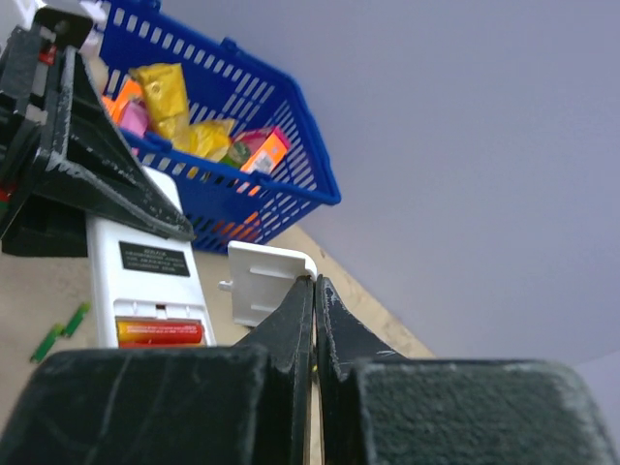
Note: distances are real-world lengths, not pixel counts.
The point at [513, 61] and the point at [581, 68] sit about 8.6 cm from each other.
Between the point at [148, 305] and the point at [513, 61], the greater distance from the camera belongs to the point at [513, 61].
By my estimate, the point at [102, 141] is 20.2 cm from the camera.
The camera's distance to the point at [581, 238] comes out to 63.1 cm.
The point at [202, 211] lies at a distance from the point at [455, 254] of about 47.3 cm.
